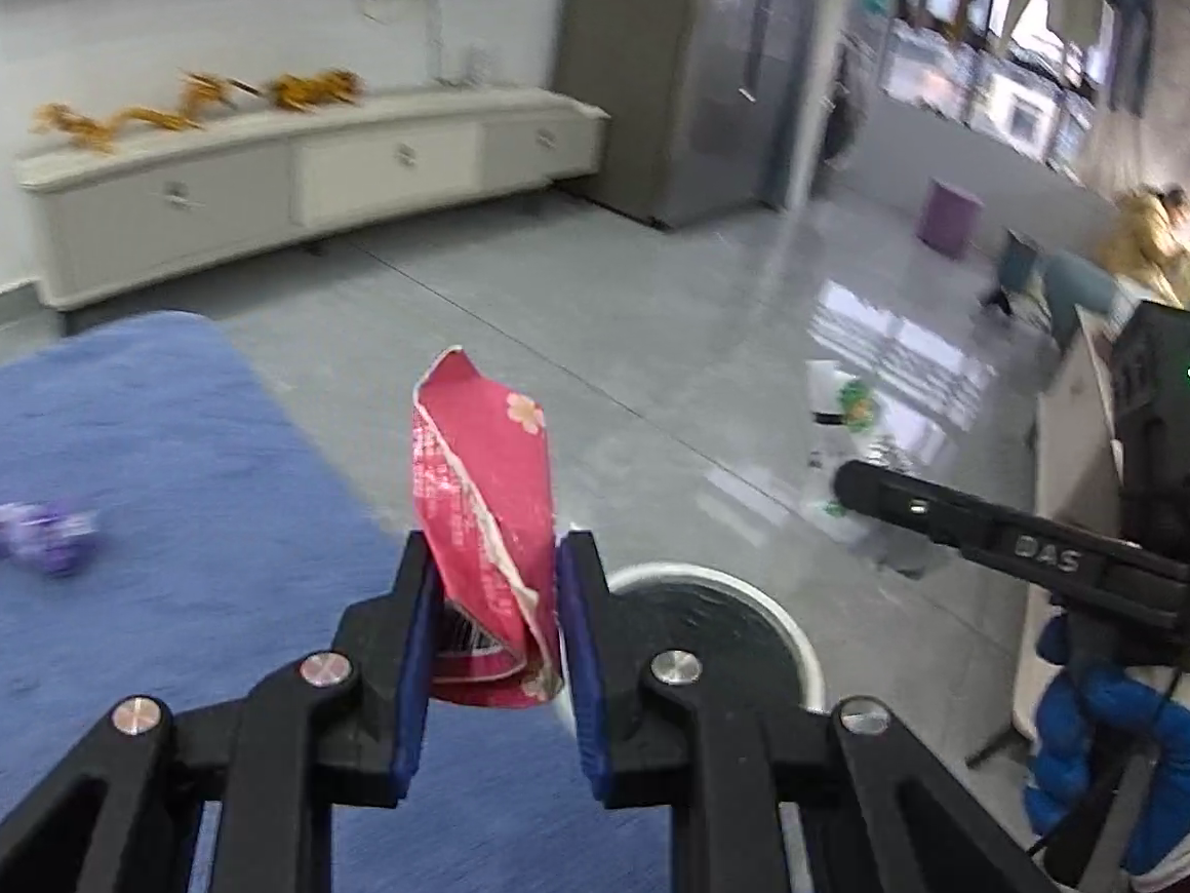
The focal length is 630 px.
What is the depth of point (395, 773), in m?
0.067
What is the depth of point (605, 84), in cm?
206.3
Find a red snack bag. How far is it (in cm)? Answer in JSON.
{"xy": [479, 435], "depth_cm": 12.6}
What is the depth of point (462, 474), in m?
0.116
